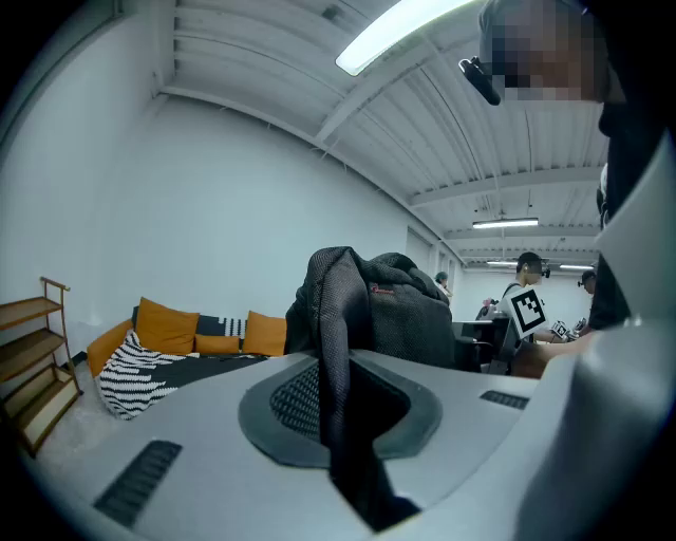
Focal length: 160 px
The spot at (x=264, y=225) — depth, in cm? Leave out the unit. 130.4
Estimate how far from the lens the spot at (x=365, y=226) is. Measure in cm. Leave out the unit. 201.9
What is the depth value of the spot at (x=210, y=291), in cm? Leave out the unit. 105.8
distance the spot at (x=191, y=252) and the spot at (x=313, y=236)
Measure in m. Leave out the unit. 1.086
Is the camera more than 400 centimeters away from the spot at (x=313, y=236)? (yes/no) No.
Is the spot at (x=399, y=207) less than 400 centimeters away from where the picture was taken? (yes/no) Yes.
